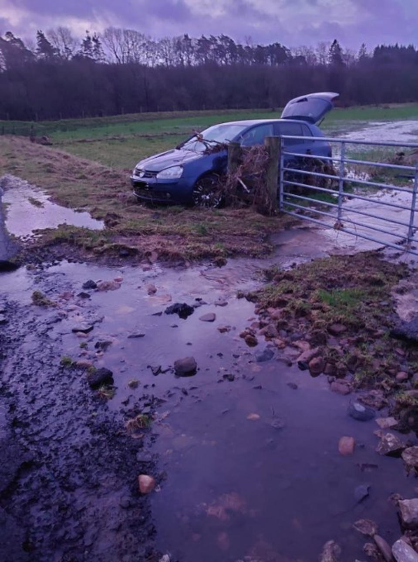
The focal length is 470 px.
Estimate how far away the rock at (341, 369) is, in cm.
394.5
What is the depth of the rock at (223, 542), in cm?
250.0
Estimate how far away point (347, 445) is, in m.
3.135
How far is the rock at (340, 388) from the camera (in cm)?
374.6
